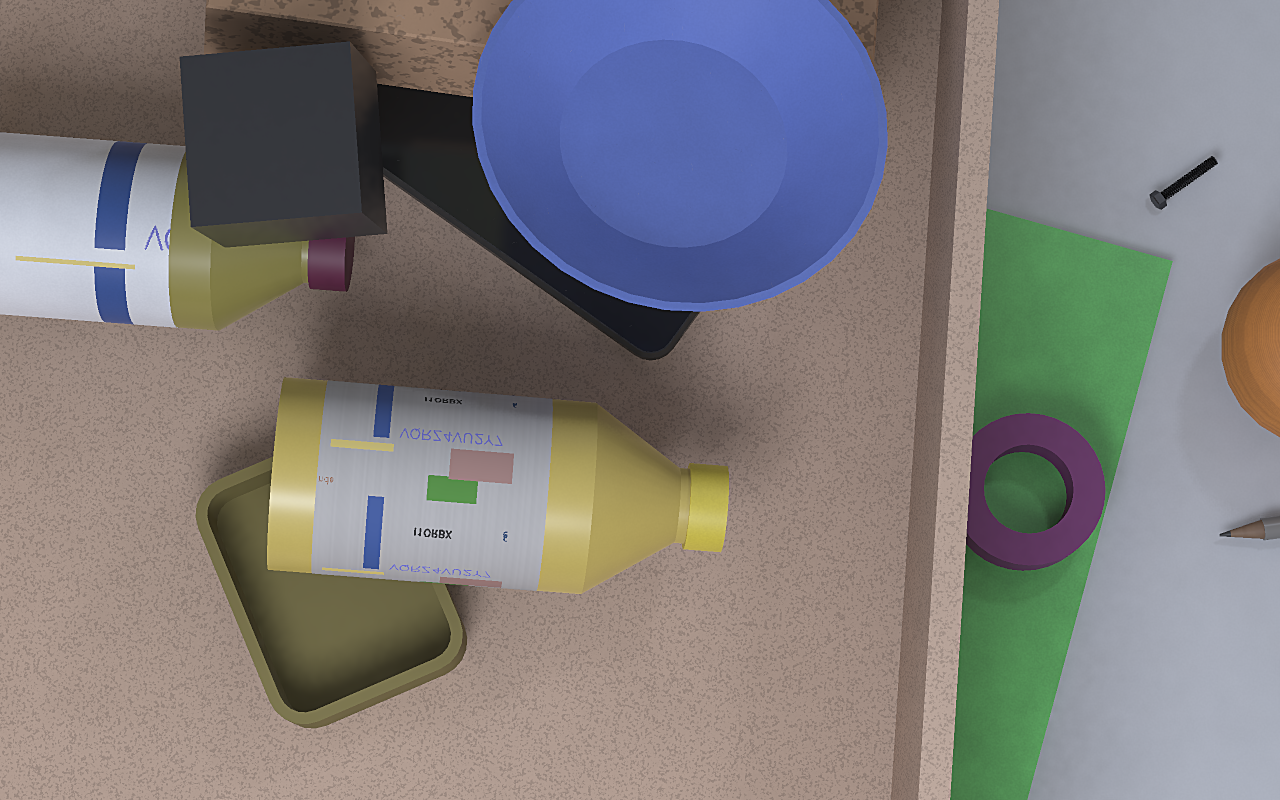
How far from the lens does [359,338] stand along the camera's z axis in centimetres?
115.1

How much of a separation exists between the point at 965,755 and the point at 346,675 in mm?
224

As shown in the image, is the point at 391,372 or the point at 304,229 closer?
the point at 304,229

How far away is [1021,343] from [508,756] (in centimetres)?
24.0

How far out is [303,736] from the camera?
1.129 meters

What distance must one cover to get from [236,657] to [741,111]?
0.269 metres

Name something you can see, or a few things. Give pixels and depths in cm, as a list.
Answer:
- bottle (133, 241): 109.2 cm

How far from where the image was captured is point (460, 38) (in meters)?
1.076

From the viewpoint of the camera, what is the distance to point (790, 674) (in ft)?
3.714

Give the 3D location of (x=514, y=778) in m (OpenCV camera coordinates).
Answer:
(-0.045, 0.135, 1.126)

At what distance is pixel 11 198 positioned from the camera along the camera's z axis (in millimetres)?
1094

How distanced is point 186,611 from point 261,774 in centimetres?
6.5

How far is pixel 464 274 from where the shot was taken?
1155mm

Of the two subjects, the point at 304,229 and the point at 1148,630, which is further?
the point at 1148,630

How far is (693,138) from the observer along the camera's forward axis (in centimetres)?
107.0

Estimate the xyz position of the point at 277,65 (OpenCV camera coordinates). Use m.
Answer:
(-0.120, -0.110, 1.040)

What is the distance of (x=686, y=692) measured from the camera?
1.131m
